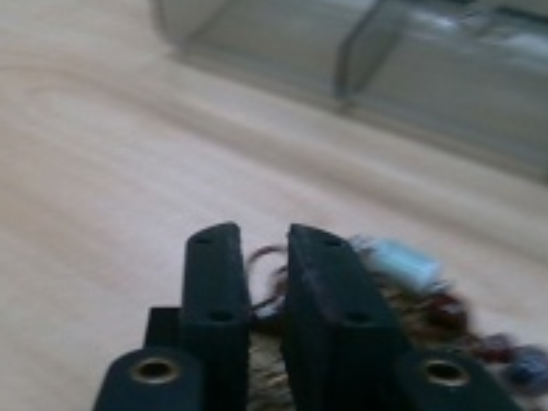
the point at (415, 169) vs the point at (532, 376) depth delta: 4.3 cm
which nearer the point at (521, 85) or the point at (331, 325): the point at (331, 325)
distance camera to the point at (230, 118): 18.2 cm
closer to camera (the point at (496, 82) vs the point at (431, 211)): the point at (431, 211)
